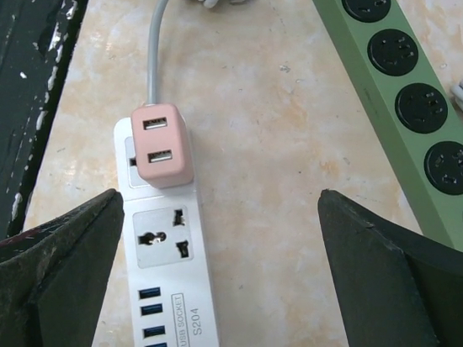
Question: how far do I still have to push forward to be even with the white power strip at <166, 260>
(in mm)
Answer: 9

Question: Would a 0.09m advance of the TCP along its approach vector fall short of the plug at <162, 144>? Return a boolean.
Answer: False

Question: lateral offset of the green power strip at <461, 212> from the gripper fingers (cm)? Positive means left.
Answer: -15.3

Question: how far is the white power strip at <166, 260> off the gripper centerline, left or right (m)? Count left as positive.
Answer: 0.036

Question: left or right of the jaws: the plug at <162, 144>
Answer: left

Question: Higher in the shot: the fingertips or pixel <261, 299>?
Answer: The fingertips

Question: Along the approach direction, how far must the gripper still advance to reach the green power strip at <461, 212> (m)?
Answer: 0.038

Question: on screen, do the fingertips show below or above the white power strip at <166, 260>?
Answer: Above

